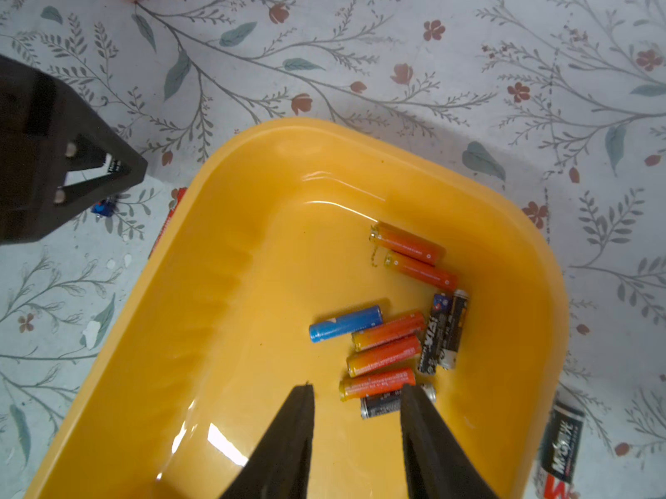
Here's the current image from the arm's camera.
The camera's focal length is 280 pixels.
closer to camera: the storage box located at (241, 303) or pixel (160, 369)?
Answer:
pixel (160, 369)
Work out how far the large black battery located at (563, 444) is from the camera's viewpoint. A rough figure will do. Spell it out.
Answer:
fourteen centimetres
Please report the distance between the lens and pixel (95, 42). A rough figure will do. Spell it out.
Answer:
twenty-four centimetres
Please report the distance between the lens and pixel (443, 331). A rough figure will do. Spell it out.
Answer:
sixteen centimetres
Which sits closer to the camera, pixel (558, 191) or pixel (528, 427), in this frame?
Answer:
pixel (528, 427)
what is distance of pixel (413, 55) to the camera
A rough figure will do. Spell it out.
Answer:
twenty centimetres
